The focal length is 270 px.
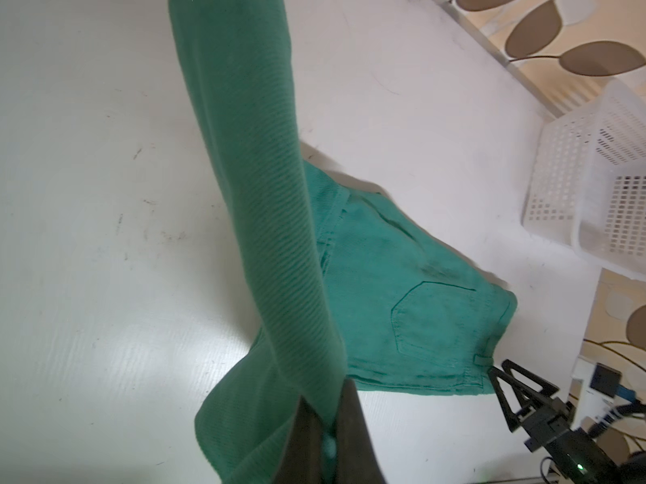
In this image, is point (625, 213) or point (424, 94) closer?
point (424, 94)

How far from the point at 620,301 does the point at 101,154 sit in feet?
3.431

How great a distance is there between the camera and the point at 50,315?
0.260m

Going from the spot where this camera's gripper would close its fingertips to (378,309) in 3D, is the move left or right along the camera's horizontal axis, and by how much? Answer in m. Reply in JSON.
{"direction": "right", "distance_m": 0.081}

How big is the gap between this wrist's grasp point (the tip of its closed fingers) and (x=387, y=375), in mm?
355

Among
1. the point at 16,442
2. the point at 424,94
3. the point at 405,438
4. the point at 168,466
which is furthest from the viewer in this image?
the point at 405,438

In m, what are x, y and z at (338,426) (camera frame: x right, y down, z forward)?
(0.004, 0.045, 0.071)

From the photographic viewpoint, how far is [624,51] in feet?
1.310

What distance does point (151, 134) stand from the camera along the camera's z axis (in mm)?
276

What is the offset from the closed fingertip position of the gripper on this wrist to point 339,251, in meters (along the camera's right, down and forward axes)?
(0.021, -0.038, 0.266)

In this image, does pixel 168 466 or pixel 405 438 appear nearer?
pixel 168 466

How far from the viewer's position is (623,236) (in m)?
0.574

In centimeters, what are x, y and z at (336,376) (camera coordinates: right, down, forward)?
(0.4, 3.8, 8.1)

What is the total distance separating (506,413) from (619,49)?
0.547 m

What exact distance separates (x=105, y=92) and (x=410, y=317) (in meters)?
0.446

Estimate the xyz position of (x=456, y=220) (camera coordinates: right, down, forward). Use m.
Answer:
(0.222, -0.034, 0.445)

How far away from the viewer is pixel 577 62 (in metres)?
0.442

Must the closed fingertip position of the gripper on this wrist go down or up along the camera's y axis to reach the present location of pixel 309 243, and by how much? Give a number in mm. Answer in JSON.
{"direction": "up", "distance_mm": 50}

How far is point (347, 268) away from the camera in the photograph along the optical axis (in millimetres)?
368

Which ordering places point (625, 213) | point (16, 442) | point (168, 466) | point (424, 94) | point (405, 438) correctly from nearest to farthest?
1. point (16, 442)
2. point (168, 466)
3. point (424, 94)
4. point (405, 438)
5. point (625, 213)

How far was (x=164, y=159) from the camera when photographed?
0.282 m

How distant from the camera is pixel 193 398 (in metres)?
0.315

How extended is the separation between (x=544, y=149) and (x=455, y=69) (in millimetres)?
236

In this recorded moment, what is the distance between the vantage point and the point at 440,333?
1.451 feet

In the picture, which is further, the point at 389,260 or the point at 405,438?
the point at 405,438

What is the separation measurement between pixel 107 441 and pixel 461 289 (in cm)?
49.7

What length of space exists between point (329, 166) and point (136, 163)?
211 millimetres
